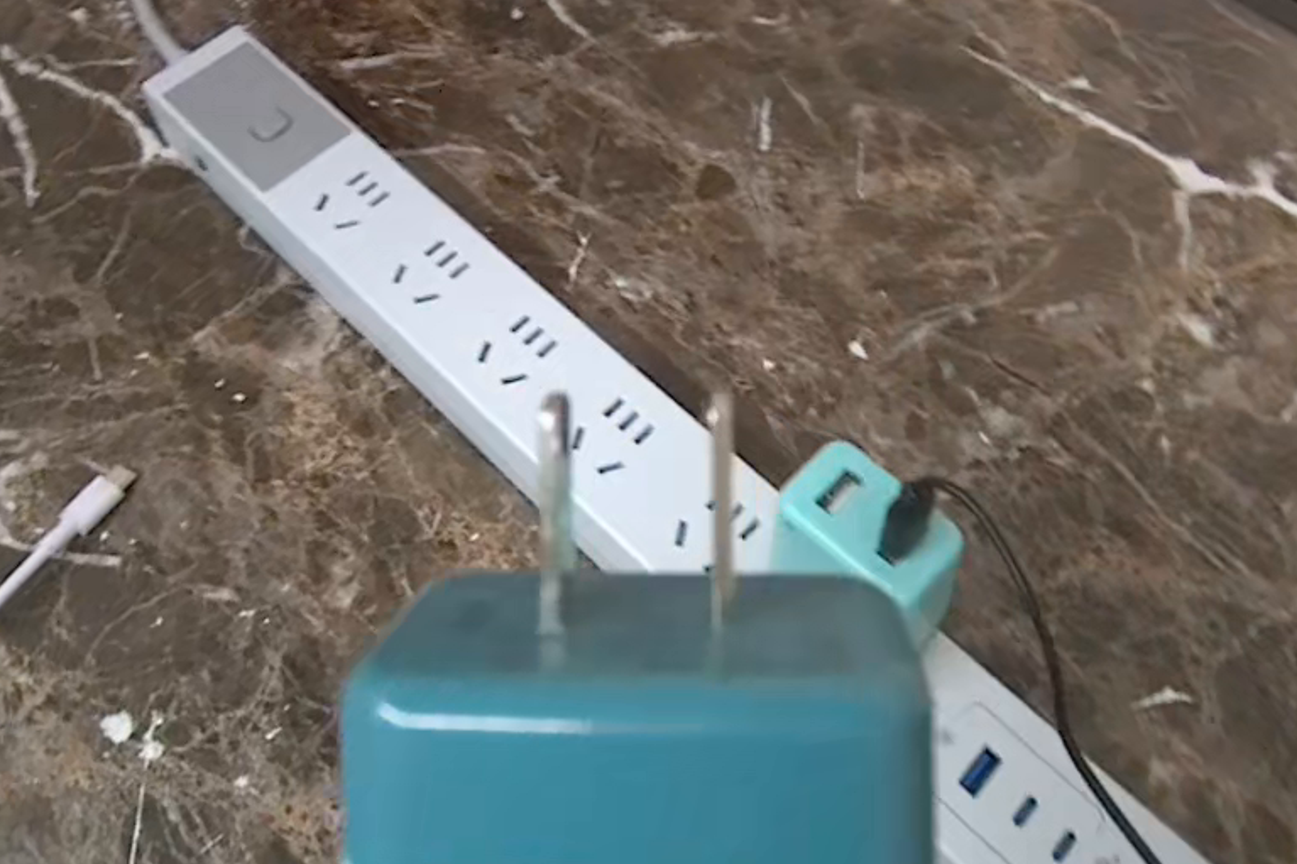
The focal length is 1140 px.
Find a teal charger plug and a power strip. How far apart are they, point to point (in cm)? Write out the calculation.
Teal charger plug: pixel (844, 494), depth ≈ 27.1 cm
Power strip: pixel (428, 289), depth ≈ 36.2 cm
Offset in the image plane ≈ 12.8 cm
Depth offset = 36.2 − 27.1 = 9.1 cm
Total distance = √(offset in the image plane² + depth offset²) = √(12.8² + 9.1²) = 15.7 cm
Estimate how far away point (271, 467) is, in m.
0.37
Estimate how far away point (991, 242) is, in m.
0.41
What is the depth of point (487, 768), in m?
0.07
